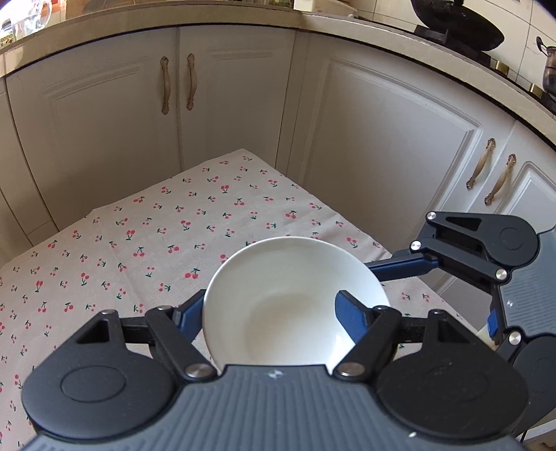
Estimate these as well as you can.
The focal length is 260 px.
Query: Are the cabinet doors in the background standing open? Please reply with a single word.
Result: No
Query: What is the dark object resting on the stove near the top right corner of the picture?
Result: A black pan.
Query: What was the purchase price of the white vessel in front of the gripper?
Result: The photo cannot show that.
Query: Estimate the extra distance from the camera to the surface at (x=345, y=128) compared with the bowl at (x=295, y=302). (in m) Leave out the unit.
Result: 0.512
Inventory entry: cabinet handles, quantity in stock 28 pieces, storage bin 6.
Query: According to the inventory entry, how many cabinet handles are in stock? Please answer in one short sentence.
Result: There are 28 cabinet handles in stock.
